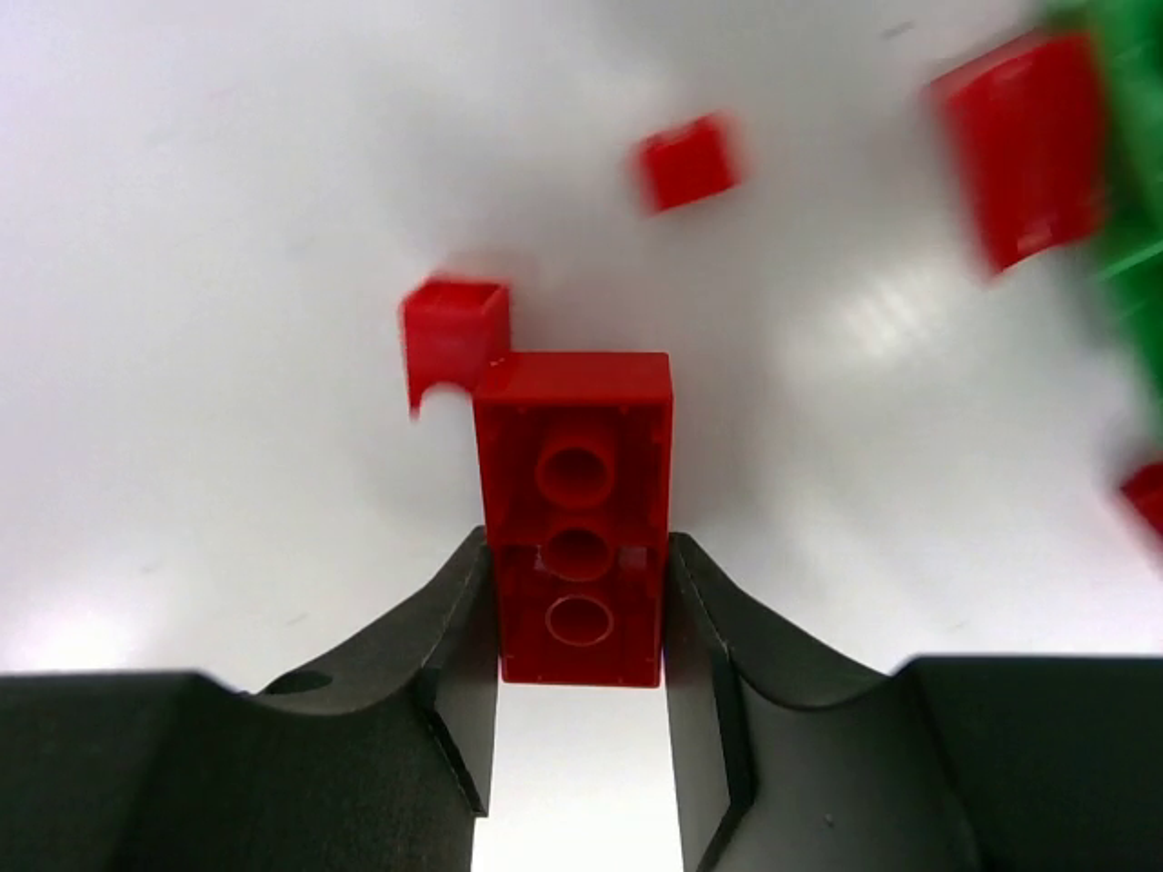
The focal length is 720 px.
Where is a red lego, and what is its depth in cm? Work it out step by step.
Location: (687, 164)
Edges: (642, 178), (731, 148)
Apparent size = sqrt((731 - 642)**2 + (178 - 148)**2) = 94 px
Actual size ~ 1.5 cm
Depth = focal length * actual size / apparent size = 720 * 1.5 / 94 = 11.5 cm
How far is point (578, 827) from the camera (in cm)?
21.5
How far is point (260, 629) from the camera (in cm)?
19.3
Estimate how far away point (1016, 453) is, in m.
0.133
